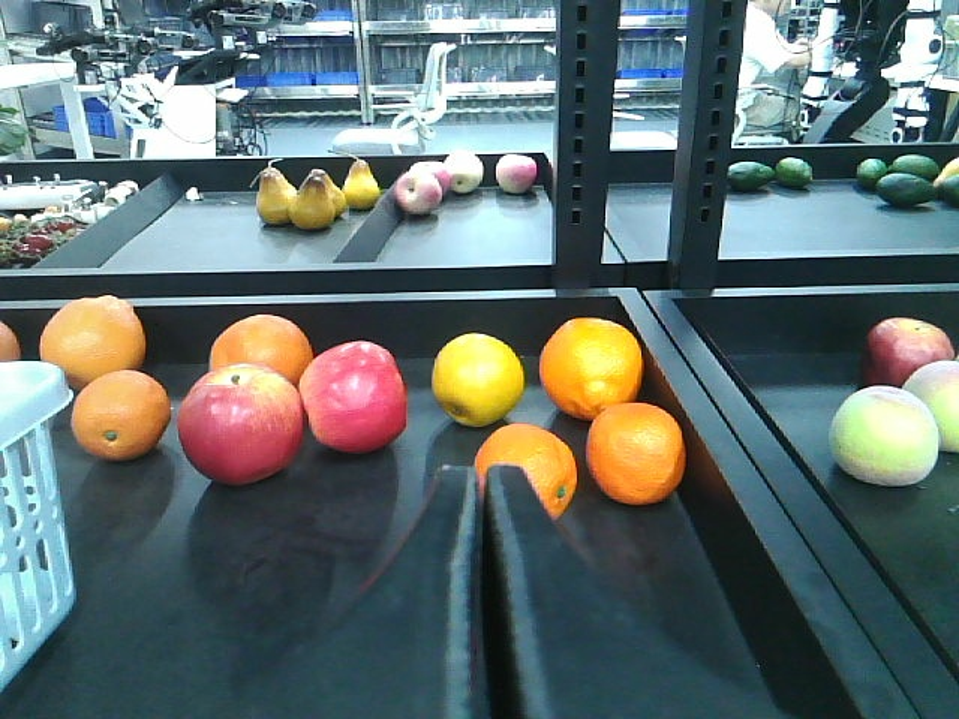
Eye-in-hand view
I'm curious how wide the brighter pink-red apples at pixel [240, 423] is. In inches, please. Approx. 3.7 inches.
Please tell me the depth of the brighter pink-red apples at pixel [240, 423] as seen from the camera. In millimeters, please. Approx. 562 millimeters.
